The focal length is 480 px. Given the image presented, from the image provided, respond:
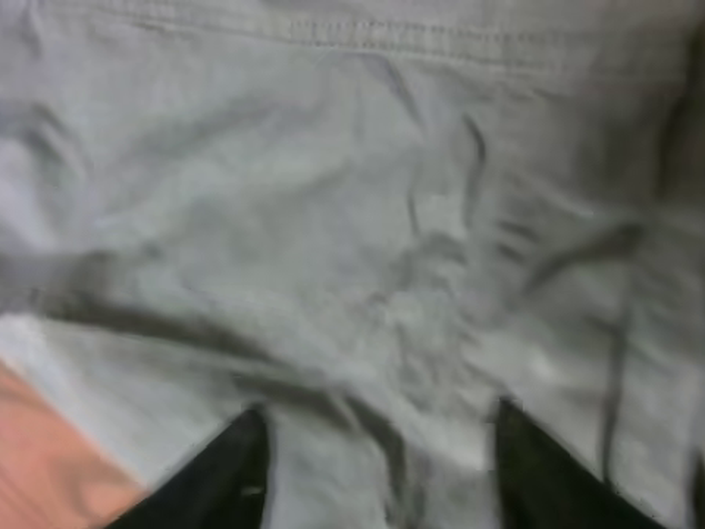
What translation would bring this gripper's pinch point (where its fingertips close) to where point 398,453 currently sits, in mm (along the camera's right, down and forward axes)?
(14, 42, 97)

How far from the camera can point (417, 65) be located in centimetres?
17.2

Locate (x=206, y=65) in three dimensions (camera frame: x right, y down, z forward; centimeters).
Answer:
(-6.5, -8.8, 21.4)

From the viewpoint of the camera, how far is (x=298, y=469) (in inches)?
8.48

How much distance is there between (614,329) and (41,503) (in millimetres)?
345

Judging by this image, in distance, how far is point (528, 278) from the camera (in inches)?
6.40

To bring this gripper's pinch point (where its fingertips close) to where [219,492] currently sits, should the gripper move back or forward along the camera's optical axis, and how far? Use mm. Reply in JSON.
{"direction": "back", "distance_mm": 31}

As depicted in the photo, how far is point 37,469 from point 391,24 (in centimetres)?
32.9

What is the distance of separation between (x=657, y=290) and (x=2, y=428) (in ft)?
1.24

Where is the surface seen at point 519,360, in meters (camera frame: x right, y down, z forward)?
(0.060, 0.034, 0.167)

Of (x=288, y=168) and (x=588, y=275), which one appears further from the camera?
(x=288, y=168)

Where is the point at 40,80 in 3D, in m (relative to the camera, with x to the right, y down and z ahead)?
(-0.169, -0.100, 0.265)

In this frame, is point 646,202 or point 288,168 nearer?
point 646,202

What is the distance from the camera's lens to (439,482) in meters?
0.18

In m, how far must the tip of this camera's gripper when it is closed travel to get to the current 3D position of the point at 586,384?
0.10

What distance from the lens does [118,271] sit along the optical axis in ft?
0.83

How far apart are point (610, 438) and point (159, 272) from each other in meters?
0.21

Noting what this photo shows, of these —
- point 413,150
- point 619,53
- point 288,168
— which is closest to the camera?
point 619,53

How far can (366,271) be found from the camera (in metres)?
0.19

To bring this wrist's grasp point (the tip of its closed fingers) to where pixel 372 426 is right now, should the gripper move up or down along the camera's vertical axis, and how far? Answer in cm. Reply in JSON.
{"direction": "down", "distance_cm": 3.2}

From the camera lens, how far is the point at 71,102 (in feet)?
0.84

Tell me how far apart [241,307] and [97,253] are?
0.10 meters

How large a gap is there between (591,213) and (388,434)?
0.11 meters

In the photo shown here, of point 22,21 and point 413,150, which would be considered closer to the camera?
point 413,150

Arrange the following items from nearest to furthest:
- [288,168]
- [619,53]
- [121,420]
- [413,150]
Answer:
[619,53] < [413,150] < [288,168] < [121,420]

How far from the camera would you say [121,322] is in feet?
0.84

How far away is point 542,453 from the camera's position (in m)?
0.07
